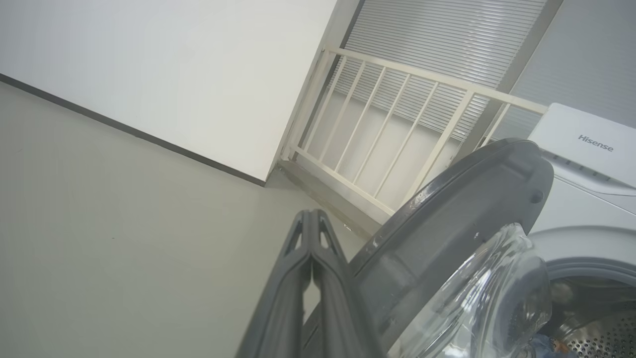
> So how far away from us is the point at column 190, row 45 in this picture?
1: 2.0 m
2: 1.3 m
2: 1.3 m
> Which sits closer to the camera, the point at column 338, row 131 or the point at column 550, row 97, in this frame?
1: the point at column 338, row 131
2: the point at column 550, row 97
2: the point at column 550, row 97
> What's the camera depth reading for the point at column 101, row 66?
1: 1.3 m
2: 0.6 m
1: 1.3 m
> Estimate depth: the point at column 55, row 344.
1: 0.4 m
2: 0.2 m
1: 0.4 m
